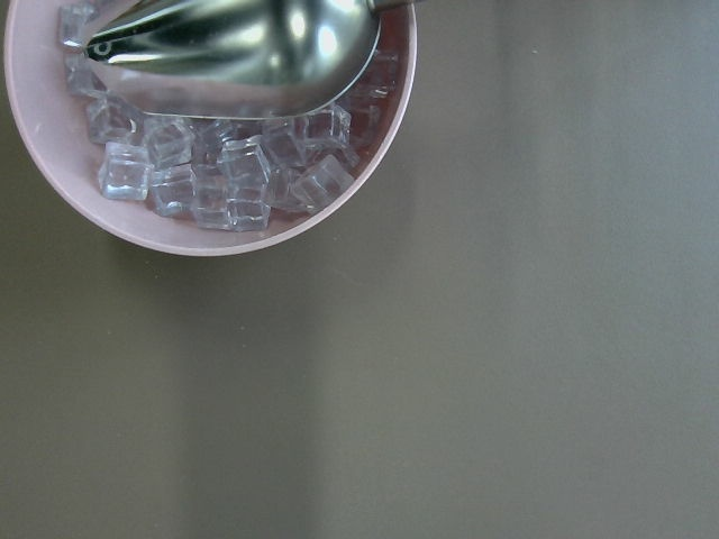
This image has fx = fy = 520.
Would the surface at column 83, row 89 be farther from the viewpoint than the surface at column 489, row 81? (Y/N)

N.

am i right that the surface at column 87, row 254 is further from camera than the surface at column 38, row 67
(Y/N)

Y.

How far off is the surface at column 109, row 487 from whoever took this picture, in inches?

13.7 inches.

